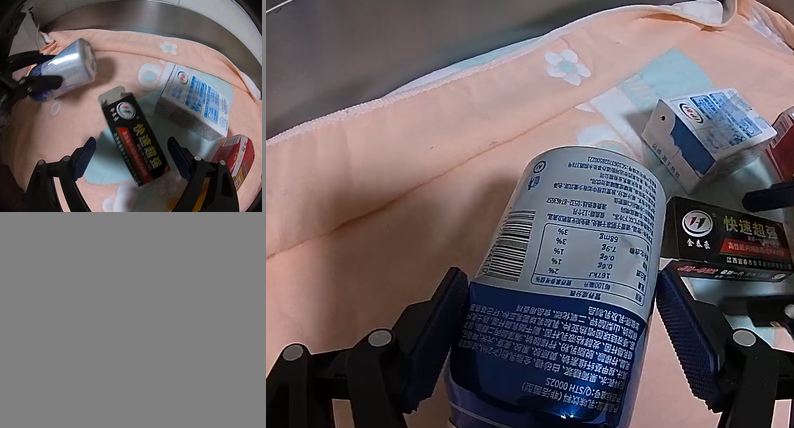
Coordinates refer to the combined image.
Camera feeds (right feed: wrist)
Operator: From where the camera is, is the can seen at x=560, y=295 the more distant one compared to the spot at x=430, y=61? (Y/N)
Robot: N
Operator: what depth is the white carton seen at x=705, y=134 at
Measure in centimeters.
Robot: 19.6 cm
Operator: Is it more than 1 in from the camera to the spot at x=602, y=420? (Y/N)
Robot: Y
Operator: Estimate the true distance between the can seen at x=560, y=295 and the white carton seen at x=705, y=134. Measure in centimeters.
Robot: 17.1 cm
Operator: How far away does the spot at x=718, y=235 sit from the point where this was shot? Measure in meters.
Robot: 0.176 m
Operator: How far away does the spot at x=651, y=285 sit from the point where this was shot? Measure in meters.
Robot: 0.103 m
